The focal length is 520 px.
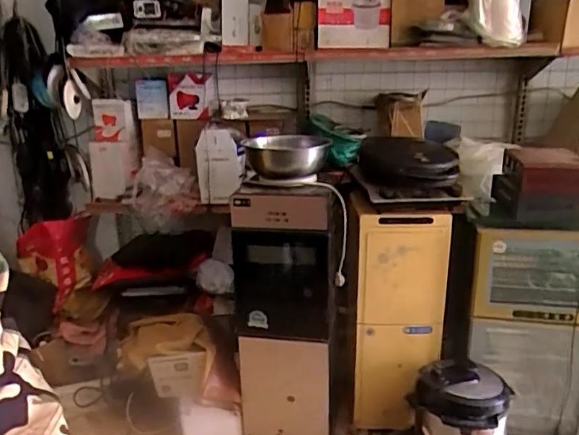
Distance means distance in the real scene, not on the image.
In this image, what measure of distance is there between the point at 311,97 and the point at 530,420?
1.42m

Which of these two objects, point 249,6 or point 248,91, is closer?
point 249,6

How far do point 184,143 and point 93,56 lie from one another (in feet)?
1.46

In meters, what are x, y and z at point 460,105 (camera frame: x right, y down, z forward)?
(0.624, -0.407, 1.929)

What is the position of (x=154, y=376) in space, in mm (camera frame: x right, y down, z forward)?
(-476, 563, 1831)

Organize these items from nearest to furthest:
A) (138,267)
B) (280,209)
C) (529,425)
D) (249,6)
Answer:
(280,209)
(249,6)
(529,425)
(138,267)

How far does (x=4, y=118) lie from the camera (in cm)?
235.1

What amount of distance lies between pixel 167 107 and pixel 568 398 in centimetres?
183.7

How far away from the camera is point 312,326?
5.953 feet

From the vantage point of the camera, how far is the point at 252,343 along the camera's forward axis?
1707 mm

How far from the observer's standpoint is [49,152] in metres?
2.29

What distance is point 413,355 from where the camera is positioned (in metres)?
1.78

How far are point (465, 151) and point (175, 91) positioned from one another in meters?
1.13

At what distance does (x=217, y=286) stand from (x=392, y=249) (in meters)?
0.95

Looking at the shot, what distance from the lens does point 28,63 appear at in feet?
7.39

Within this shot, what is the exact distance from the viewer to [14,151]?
2341 mm

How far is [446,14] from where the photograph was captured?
1.43 m

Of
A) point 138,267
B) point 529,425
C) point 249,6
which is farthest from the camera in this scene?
point 138,267

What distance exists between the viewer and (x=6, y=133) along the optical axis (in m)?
2.37

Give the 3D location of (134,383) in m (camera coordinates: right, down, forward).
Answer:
(-0.566, 0.605, 1.891)

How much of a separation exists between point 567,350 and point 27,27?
2436 mm

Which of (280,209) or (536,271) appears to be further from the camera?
(536,271)

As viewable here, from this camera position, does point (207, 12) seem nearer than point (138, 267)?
Yes
